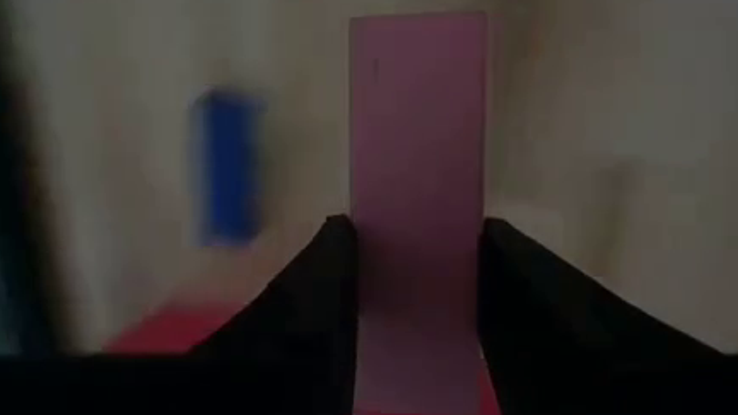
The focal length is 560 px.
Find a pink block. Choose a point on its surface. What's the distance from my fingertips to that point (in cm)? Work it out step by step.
Where the fingertips would meet: pixel (422, 248), depth ≈ 11.0 cm
Pink block: pixel (419, 53), depth ≈ 9.5 cm
Ahead = object depth - fingertip depth = 9.5 - 11.0 = -1.5 cm
Right of the fingertips ≈ -0.2 cm
Down from the fingertips ≈ -3.6 cm
Straight-line distance = √(ahead² + right² + down²) = √((-1.5)² + (-0.2)² + (-3.6)²) = 3.9 cm
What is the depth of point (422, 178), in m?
0.098
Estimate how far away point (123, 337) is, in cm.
28.9
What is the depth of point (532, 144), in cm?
23.7
